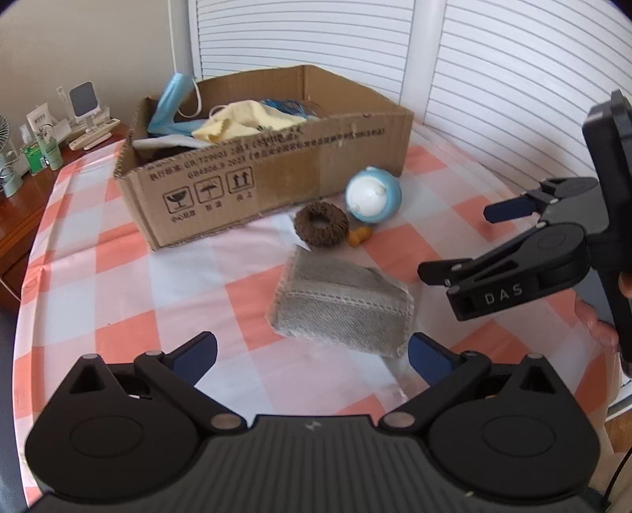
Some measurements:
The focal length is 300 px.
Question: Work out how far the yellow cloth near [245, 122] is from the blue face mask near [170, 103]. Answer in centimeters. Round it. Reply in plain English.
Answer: Approximately 11 cm.

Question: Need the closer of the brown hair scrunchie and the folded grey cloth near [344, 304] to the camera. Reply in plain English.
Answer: The folded grey cloth, by the look of it.

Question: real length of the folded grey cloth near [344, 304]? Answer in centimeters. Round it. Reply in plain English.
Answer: I'd guess 9 cm.

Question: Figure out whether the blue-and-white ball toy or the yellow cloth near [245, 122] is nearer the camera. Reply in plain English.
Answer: The blue-and-white ball toy is closer.

